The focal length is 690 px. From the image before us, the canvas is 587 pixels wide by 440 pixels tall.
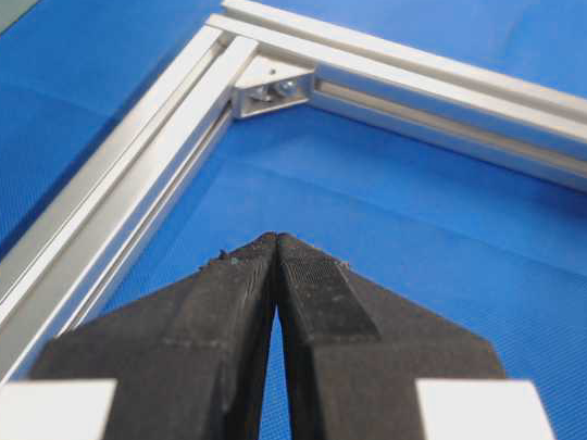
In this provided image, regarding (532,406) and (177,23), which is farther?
(177,23)

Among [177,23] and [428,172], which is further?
[177,23]

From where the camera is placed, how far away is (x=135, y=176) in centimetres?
25.2

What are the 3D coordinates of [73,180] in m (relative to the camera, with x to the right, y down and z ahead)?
(-0.079, -0.014, 0.246)

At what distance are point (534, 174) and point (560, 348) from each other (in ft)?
0.268

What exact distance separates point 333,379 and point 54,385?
2.9cm

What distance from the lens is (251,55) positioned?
0.300m

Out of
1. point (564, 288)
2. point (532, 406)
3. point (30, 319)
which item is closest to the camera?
point (532, 406)

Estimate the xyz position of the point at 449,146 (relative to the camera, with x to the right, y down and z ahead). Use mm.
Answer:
(67, -32, 300)

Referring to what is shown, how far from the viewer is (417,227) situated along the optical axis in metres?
0.275

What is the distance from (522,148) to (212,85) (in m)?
0.130

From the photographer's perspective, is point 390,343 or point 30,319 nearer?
point 390,343

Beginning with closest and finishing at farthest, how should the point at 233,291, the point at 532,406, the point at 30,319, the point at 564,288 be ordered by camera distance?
1. the point at 532,406
2. the point at 233,291
3. the point at 30,319
4. the point at 564,288

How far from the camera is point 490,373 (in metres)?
0.073

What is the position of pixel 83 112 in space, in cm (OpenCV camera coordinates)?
(-9.4, -4.8, 30.6)

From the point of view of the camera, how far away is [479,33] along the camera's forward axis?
1.203 feet

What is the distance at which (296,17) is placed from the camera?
31.1 centimetres

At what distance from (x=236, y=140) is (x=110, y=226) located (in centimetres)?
8.3

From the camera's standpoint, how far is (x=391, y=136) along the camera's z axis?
0.308 meters

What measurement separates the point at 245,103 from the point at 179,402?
24.2 centimetres

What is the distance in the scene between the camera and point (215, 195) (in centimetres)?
27.8

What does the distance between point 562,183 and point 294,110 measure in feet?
0.391

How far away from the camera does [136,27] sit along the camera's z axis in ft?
1.149
